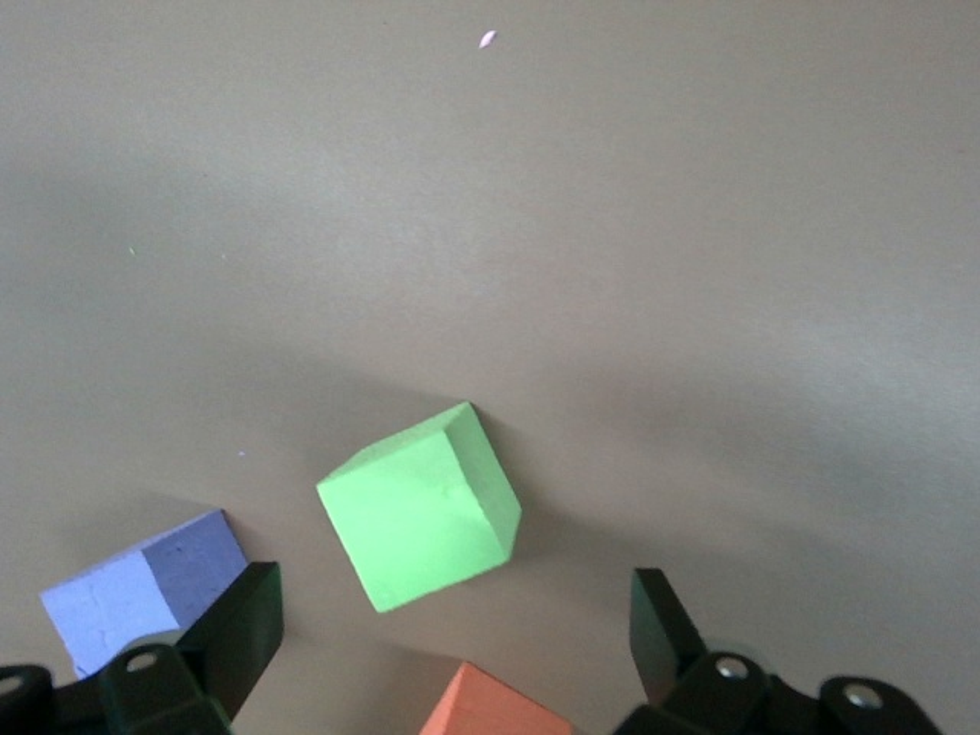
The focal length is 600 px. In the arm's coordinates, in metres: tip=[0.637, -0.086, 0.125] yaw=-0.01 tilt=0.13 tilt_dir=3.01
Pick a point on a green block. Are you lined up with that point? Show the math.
Green block: at (421, 506)
Going straight down, the gripper lands at: (493, 513)
Offset right in the picture ≈ -0.028 m
Offset up in the picture ≈ 0.005 m
Picture right, in the arm's axes = (cos(yaw), sin(yaw)) = (cos(-0.01), sin(-0.01)) = (1.000, -0.010)
Picture up, in the arm's axes = (-sin(yaw), cos(yaw)) = (0.010, 1.000)
Move = offset right · picture right + offset up · picture up = -0.028 · (1.000, -0.010) + 0.005 · (0.010, 1.000) = (-0.028, 0.005) m
New position = tip + move = (0.637, -0.086) + (-0.028, 0.005) = (0.609, -0.081) m
Length of the move = √((-0.028)² + 0.005²) = 0.028 m
Lined up (within 0.02 m)? 0.028 ≥ 0.02, so no
